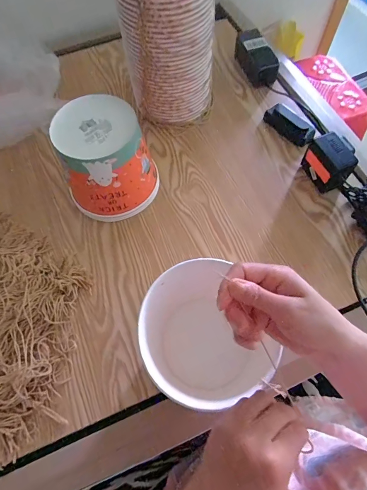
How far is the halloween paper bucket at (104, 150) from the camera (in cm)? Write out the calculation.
Opposite edges: (79, 96), (127, 218)
True span ≈ 22.1 cm
Apparent span = sqrt((127 - 79)^2 + (218 - 96)^2) = 131 px
Focal length ≈ 300 px
Distance from the camera = focal length * true span / apparent span = 300 * 22.1 / 131 = 50.6 cm
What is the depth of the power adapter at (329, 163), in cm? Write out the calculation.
Opposite edges: (312, 140), (343, 182)
True span ≈ 9.6 cm
Apparent span = sqrt((343 - 312)^2 + (182 - 140)^2) = 52 px
Distance from the camera = focal length * true span / apparent span = 300 * 9.6 / 52 = 55.4 cm
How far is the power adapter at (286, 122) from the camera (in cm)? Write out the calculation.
Opposite edges: (267, 109), (310, 141)
True span ≈ 11.0 cm
Apparent span = sqrt((310 - 267)^2 + (141 - 109)^2) = 54 px
Distance from the camera = focal length * true span / apparent span = 300 * 11.0 / 54 = 61.1 cm
